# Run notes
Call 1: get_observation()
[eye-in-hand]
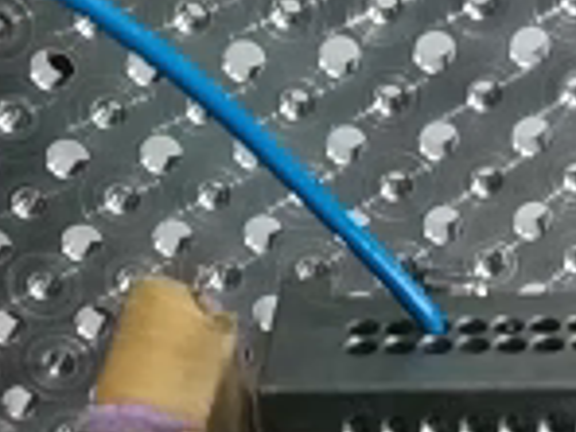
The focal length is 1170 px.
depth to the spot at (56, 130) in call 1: 26.3 centimeters
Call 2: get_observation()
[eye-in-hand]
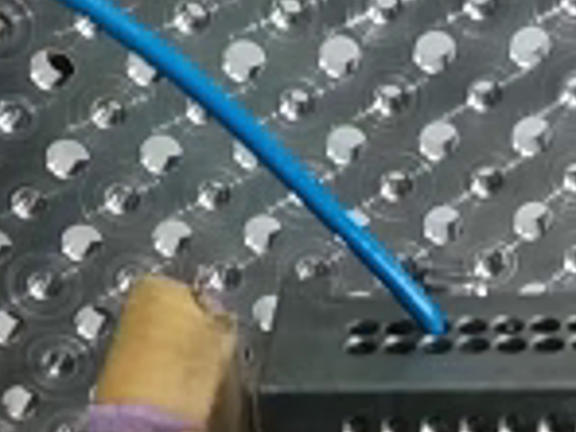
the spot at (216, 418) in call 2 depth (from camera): 10.8 centimeters
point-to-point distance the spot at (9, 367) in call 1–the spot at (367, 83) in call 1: 10.7 centimeters
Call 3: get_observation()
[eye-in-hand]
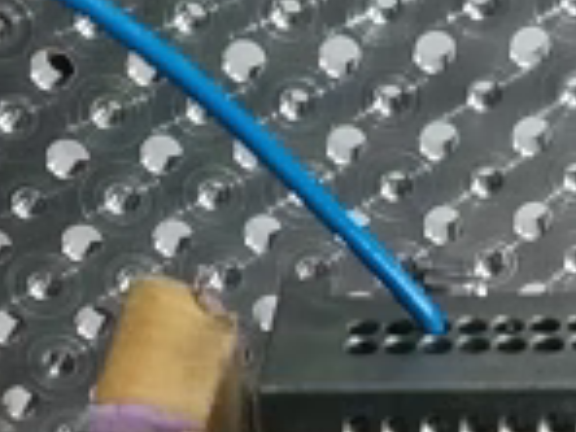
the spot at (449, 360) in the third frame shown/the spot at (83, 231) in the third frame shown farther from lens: the spot at (83, 231) in the third frame shown
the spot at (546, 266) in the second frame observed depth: 27.3 centimeters
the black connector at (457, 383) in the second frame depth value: 10.1 centimeters
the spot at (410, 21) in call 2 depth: 25.1 centimeters
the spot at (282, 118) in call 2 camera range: 26.4 centimeters
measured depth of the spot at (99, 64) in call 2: 25.6 centimeters
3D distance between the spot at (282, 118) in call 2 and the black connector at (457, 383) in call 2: 16.7 centimeters
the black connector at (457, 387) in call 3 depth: 10.0 centimeters
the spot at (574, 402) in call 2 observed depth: 9.9 centimeters
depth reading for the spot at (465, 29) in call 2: 25.1 centimeters
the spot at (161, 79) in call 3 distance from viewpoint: 26.0 centimeters
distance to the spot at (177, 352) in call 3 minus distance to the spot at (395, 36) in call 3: -14.1 centimeters
